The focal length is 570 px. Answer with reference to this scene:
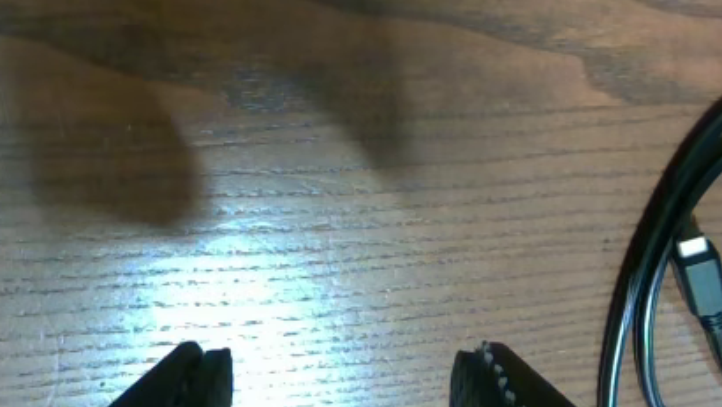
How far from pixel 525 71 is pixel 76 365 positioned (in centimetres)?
11.4

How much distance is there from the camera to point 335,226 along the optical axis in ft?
0.408

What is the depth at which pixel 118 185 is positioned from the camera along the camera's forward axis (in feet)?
0.355

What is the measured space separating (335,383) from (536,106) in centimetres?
8.0

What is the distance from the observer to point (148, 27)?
0.100m

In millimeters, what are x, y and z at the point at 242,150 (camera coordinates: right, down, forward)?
(-24, -11, 113)

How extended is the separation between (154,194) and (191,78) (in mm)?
24

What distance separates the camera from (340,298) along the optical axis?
0.431ft

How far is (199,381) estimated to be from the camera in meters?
0.091

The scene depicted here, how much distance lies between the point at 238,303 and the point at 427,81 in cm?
6.2

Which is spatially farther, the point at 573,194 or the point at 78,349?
the point at 573,194

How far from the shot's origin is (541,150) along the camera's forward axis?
13.3 centimetres

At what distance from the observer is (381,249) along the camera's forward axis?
13.0 centimetres

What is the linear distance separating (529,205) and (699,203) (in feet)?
0.172

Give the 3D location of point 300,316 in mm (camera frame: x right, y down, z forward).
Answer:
(-14, 25, 130)

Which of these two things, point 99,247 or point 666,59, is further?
point 666,59

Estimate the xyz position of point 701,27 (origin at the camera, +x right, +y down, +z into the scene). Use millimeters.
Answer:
(80, -42, 135)

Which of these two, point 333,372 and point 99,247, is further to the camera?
point 333,372

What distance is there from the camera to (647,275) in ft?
0.501

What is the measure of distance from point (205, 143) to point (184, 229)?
0.061ft

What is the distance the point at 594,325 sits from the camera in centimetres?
15.7
